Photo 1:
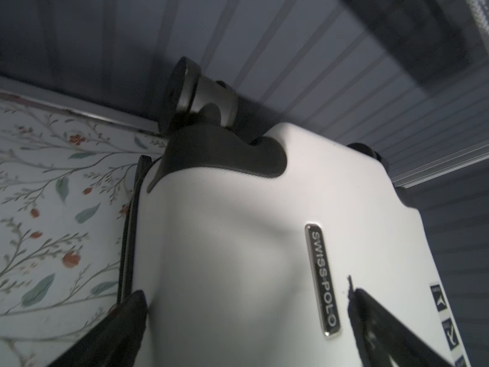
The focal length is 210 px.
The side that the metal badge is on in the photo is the right.
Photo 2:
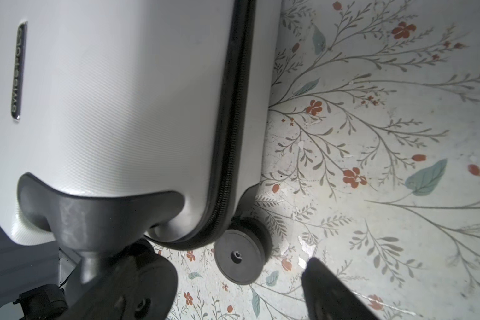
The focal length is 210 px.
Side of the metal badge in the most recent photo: left.
